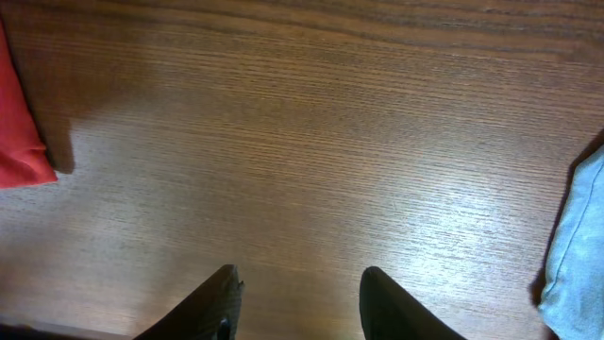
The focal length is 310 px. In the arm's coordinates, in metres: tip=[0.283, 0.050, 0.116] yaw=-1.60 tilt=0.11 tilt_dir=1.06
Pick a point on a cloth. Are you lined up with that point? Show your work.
Cloth: at (571, 307)
Spot straight below the gripper: (318, 152)
Gap right in the picture ~ 0.188 m
Gap up in the picture ~ -0.106 m
Picture right, in the arm's axes = (cos(yaw), sin(yaw)) = (cos(-1.60), sin(-1.60)) = (-0.029, -1.000)
Picture up, in the arm's axes = (-sin(yaw), cos(yaw)) = (1.000, -0.029)
Move = gap right * picture right + gap up * picture up = 0.188 * (-0.029, -1.000) + (-0.106) * (1.000, -0.029) = (-0.111, -0.185) m
Goal = tip + move = (0.283, 0.050) + (-0.111, -0.185) = (0.172, -0.135) m
Distance to move = sqrt((-0.111)**2 + (-0.185)**2) = 0.216 m
Lined up (within 0.02 m)? 0.216 >= 0.02, so no
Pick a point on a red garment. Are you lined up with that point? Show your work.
Red garment: at (25, 170)
Spot straight below the gripper: (318, 152)
Gap right in the picture ~ -0.222 m
Gap up in the picture ~ -0.021 m
Picture right, in the arm's axes = (cos(yaw), sin(yaw)) = (cos(-1.60), sin(-1.60)) = (-0.029, -1.000)
Picture up, in the arm's axes = (-sin(yaw), cos(yaw)) = (1.000, -0.029)
Move = gap right * picture right + gap up * picture up = -0.222 * (-0.029, -1.000) + (-0.021) * (1.000, -0.029) = (-0.015, 0.223) m
Goal = tip + move = (0.283, 0.050) + (-0.015, 0.223) = (0.268, 0.273) m
Distance to move = sqrt((-0.015)**2 + 0.223**2) = 0.224 m
Lined up (within 0.02 m)? 0.224 >= 0.02, so no
